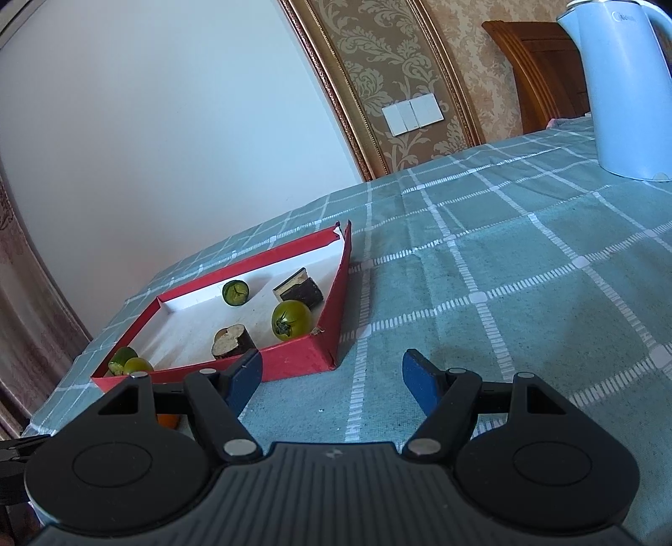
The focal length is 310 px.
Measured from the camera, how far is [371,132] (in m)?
0.785

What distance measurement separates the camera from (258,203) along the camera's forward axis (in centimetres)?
90.7

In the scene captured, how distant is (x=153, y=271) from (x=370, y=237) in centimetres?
86.4

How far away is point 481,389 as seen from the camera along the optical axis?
82 millimetres

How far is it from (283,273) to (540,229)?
286mm

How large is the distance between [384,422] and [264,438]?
7.6 cm

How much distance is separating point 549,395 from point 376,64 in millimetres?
898

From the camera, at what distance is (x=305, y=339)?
0.192m

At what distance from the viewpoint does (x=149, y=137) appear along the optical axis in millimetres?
774

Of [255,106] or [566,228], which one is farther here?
[255,106]

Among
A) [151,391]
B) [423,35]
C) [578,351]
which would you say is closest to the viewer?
[151,391]

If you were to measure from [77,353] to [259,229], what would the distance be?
98.2 cm

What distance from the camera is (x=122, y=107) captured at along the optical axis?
28.17 inches

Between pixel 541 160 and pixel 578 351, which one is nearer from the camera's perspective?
pixel 578 351

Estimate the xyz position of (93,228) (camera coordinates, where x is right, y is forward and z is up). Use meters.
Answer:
(-0.831, 0.843, 0.181)

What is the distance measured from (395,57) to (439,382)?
908 mm

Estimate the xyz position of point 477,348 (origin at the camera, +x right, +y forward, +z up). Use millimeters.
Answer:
(84, 167, -39)

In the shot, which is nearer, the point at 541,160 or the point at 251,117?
the point at 541,160

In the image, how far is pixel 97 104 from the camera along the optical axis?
69.0cm

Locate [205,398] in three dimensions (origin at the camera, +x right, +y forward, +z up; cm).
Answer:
(-3.4, 7.4, -3.1)

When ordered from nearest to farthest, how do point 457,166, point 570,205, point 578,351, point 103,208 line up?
point 578,351 < point 570,205 < point 457,166 < point 103,208

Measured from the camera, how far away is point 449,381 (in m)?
0.092

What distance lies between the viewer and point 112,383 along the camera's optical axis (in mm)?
265
